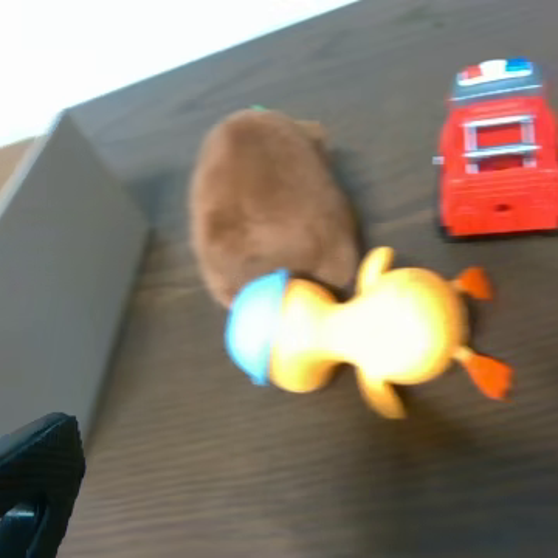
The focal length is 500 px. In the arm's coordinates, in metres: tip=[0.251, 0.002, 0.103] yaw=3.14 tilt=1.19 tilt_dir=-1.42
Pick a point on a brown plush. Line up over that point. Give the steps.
Brown plush: pixel (268, 208)
Going straight down, the gripper lands: below the picture
Error right in the picture ≈ -0.043 m
Error up in the picture ≈ 0.148 m
Picture right, in the arm's axes = (cos(yaw), sin(yaw)) = (cos(3.14), sin(3.14)) = (-1.000, 0.002)
Picture up, in the arm's axes = (-sin(yaw), cos(yaw)) = (-0.002, -1.000)
Move = error right × picture right + error up × picture up = -0.043 × (-1.000, 0.002) + 0.148 × (-0.002, -1.000) = (0.043, -0.148) m
New position = tip + move = (0.251, 0.002) + (0.043, -0.148) = (0.294, -0.146) m
Distance to move = √(0.043² + (-0.148)²) = 0.154 m
Lined up to begin with (within 0.02 m)? 0.154 ≥ 0.02, so no
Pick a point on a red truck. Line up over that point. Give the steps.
Red truck: pixel (507, 196)
Going straight down, the gripper lands: below the picture
Error right in the picture ≈ 0.065 m
Error up in the picture ≈ 0.145 m
Picture right, in the arm's axes = (cos(yaw), sin(yaw)) = (cos(3.14), sin(3.14)) = (-1.000, 0.002)
Picture up, in the arm's axes = (-sin(yaw), cos(yaw)) = (-0.002, -1.000)
Move = error right × picture right + error up × picture up = 0.065 × (-1.000, 0.002) + 0.145 × (-0.002, -1.000) = (-0.065, -0.145) m
New position = tip + move = (0.251, 0.002) + (-0.065, -0.145) = (0.186, -0.143) m
Distance to move = √((-0.065)² + (-0.145)²) = 0.159 m
Lined up to begin with (within 0.02 m)? 0.159 ≥ 0.02, so no
